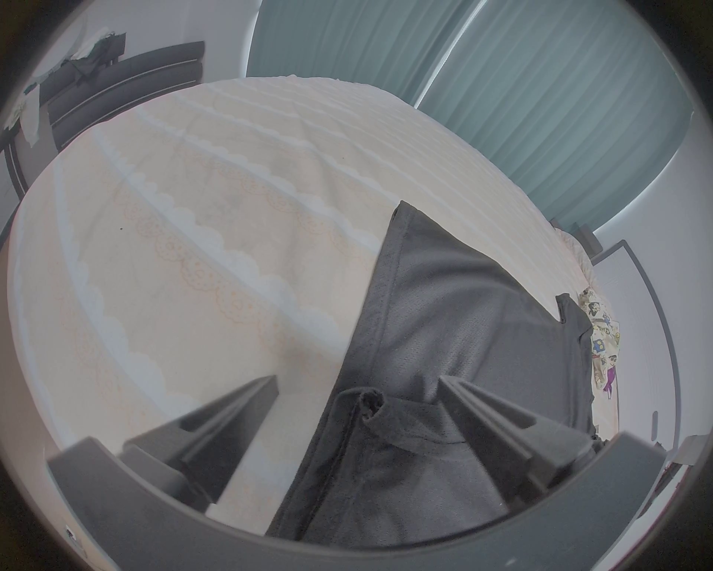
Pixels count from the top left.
additional distance point (x=475, y=131) beyond point (x=245, y=193) ... 83.7 cm
farther object (point (x=179, y=319) | point (x=296, y=125)) ... point (x=296, y=125)
point (x=353, y=174) camera depth ... 18.9 cm
d(point (x=405, y=123), point (x=299, y=332)) ... 60.8 cm
